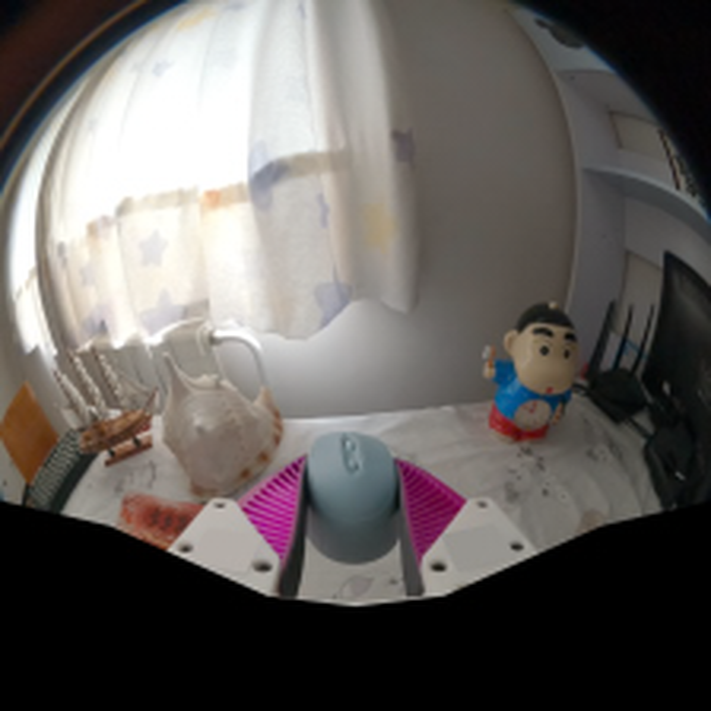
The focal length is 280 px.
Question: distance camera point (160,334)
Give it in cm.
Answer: I'd estimate 54.9 cm.

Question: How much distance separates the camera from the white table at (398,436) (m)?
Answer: I'd say 0.428 m.

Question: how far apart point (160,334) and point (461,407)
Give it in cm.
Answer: Best guess: 68.4 cm.

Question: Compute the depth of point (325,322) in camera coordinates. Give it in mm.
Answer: Somewhere near 517 mm.

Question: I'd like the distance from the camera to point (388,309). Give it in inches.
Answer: It's 25.3 in away.

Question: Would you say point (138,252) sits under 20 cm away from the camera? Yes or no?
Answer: No

